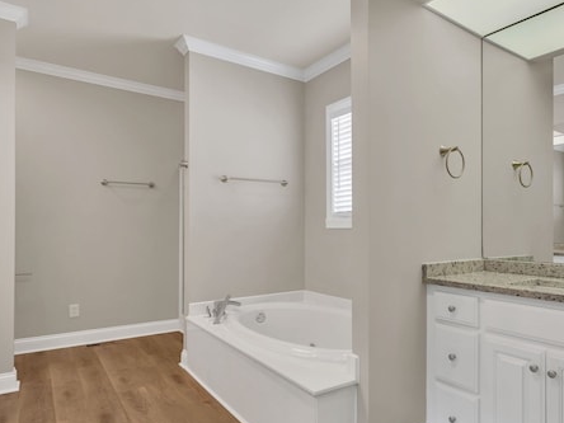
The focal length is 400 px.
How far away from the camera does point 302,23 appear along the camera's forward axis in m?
2.91

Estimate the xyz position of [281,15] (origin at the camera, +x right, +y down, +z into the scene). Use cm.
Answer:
(1, -135, 282)

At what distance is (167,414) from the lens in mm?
2430

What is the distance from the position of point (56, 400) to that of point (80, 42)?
8.65 feet

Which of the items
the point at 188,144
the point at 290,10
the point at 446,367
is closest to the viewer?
the point at 446,367

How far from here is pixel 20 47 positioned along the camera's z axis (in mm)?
3512

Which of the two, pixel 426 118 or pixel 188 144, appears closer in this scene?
pixel 426 118

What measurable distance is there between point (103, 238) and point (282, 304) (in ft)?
6.31

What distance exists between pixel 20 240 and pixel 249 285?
206 cm

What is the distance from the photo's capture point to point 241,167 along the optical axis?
347 centimetres

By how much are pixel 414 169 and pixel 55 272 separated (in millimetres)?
3403

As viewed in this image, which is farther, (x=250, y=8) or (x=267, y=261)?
(x=267, y=261)

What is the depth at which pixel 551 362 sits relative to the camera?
143 cm

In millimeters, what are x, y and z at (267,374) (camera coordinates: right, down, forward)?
(-70, 845, 2071)

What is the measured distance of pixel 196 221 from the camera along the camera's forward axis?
10.6 ft

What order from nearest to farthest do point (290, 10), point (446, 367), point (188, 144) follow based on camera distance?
point (446, 367)
point (290, 10)
point (188, 144)

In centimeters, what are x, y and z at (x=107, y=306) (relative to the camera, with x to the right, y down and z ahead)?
(-168, 93, 404)

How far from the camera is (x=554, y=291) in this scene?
1.50m

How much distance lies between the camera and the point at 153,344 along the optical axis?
3.85 metres

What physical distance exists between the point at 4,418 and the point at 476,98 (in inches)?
130

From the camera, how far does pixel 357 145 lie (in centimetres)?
185

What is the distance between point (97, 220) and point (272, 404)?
281cm

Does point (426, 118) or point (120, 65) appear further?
point (120, 65)
